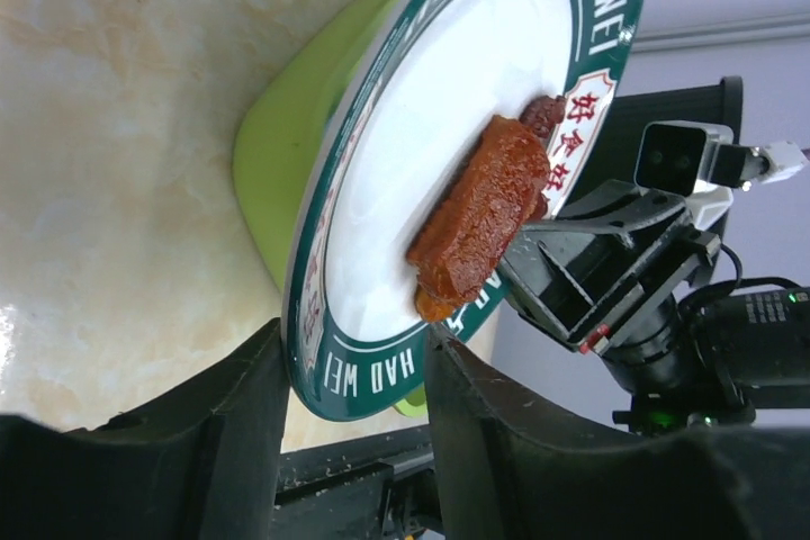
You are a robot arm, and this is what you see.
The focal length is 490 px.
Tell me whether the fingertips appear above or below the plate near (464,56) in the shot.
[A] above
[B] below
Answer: B
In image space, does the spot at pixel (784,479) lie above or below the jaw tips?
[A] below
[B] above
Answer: A
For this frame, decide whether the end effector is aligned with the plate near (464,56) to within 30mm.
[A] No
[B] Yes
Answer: A
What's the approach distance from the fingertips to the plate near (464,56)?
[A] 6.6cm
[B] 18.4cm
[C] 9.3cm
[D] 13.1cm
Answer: A
